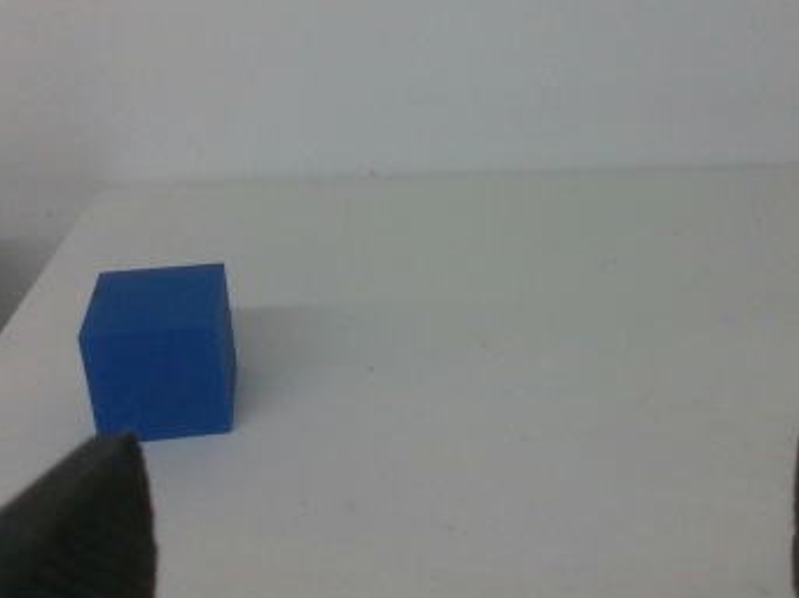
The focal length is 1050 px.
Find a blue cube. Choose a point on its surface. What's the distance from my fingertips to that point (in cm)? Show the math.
Where the fingertips would meet: pixel (493, 485), depth ≈ 11.9 cm
Blue cube: pixel (155, 332), depth ≈ 39.6 cm
Ahead = object depth − fingertip depth = 39.6 − 11.9 = 27.7 cm
Right of the fingertips ≈ -11.8 cm
Down from the fingertips ≈ 0.9 cm
Distance = √(ahead² + right² + down²) = √(27.7² + (-11.8)² + 0.9²) = 30.1 cm
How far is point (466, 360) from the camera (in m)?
0.47
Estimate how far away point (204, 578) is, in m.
0.36
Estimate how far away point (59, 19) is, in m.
0.61
